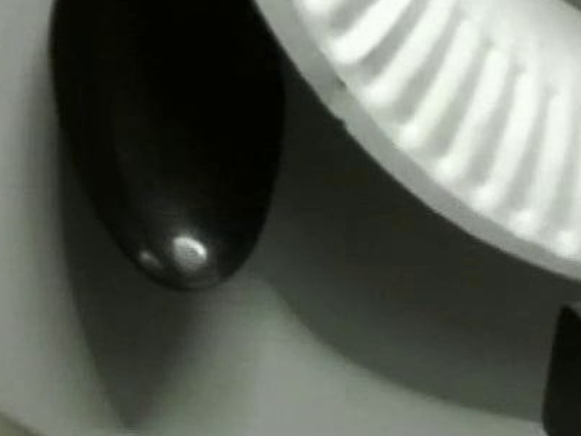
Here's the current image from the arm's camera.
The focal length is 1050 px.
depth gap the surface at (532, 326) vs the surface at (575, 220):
3 cm
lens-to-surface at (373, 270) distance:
20 cm
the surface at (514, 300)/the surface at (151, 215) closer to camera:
the surface at (151, 215)
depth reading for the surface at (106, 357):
19 cm
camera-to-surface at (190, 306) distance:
19 cm
